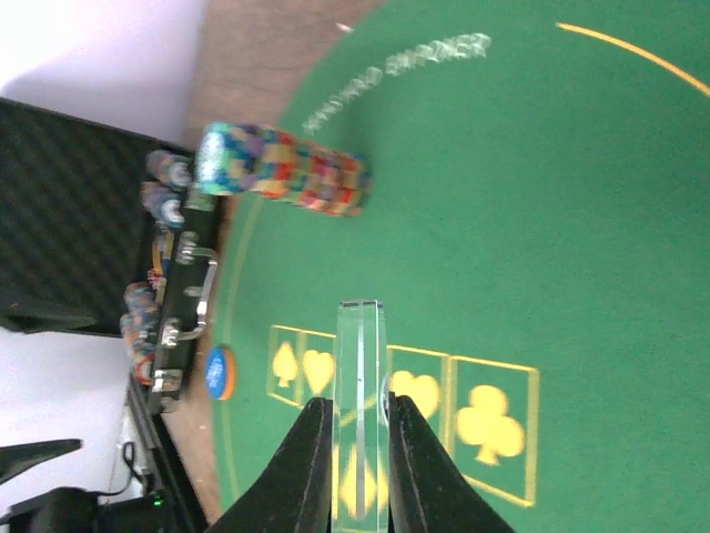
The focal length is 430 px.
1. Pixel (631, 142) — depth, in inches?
6.1 inches
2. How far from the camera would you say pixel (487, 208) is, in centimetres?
20.2 centimetres
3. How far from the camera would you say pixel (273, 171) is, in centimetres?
23.6 centimetres
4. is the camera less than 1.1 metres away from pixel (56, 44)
yes
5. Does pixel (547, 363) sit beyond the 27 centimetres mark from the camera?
no
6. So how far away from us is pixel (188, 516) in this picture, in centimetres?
45.4 centimetres
